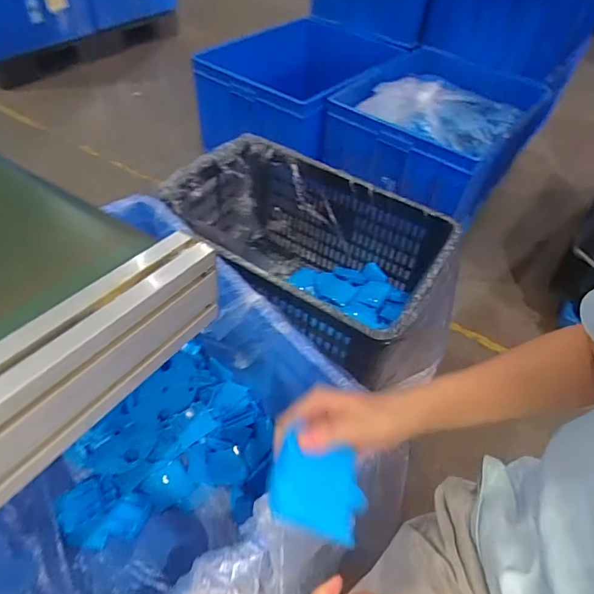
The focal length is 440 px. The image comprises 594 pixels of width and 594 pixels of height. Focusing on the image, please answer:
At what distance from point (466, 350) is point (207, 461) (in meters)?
0.963

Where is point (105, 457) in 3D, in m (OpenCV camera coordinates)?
(-0.331, 0.276, 0.767)

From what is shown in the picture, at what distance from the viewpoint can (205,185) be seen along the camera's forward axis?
94.7 centimetres

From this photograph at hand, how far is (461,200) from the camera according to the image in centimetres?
146.8

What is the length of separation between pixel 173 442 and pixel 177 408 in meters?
0.062

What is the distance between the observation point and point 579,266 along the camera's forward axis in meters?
1.374

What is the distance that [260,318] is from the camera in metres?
0.639

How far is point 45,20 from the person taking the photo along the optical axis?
79.35 inches

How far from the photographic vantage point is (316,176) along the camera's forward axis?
0.983 meters

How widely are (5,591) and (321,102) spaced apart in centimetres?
140.8

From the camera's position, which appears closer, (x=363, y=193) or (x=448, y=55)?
(x=363, y=193)

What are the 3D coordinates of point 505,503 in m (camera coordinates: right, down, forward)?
(0.203, 0.200, 0.429)

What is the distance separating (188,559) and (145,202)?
1.959 ft

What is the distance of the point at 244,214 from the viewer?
1.074 metres

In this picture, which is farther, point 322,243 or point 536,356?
point 322,243

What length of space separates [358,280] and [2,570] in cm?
80.6

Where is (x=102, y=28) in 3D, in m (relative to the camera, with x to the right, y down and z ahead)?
(-0.960, -1.324, 2.158)

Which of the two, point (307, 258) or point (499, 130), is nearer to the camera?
point (307, 258)

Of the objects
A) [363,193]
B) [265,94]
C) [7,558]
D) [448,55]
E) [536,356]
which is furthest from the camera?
[448,55]

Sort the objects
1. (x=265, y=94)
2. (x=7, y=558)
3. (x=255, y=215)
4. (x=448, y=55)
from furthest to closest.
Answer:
(x=448, y=55)
(x=265, y=94)
(x=255, y=215)
(x=7, y=558)

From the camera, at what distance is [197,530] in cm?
74.3

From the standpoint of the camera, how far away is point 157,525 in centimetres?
74.0

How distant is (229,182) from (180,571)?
0.755m
